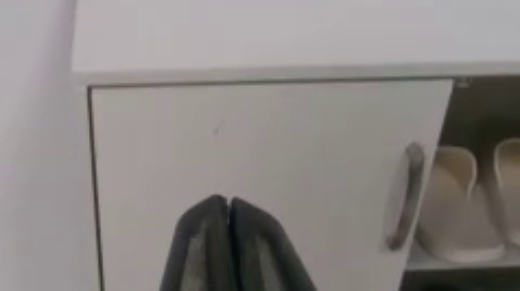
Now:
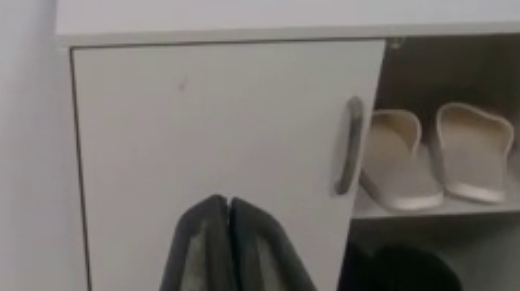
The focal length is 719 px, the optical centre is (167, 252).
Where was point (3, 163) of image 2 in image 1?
[15, 193]
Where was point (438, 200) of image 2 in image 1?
[499, 252]
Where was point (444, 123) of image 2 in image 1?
[502, 161]
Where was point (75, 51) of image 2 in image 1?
[94, 90]
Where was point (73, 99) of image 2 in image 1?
[91, 144]
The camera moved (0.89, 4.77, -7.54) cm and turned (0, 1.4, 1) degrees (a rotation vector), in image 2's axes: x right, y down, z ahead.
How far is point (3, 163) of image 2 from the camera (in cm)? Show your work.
Same point in image 1: (15, 193)
Lens distortion: small
Corrected for the turn = (15, 193) rotated by (0, -1.4, -1) degrees = (-4, 196)
Parallax in y = 196 − 163 = 33 px
Pixels from centre = 196 − 252 = -56 px
Depth = (focal length × move down − pixels from centre × move ahead) ÷ parallax = (719 × 4.77 − (-56) × (-7.54)) ÷ 33 = (3429.63 − 422.24) ÷ 33 = 3007.39 ÷ 33 = 91.1 cm
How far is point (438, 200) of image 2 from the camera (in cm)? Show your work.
Same point in image 1: (499, 252)
Lens distortion: small
Corrected for the turn = (499, 252) rotated by (0, -1.4, -1) degrees = (478, 246)
Parallax in y = 246 − 200 = 46 px
Pixels from centre = 246 − 252 = -6 px
Depth = (focal length × move down − pixels from centre × move ahead) ÷ parallax = (719 × 4.77 − (-6) × (-7.54)) ÷ 46 = (3429.63 − 45.24) ÷ 46 = 3384.39 ÷ 46 = 73.6 cm
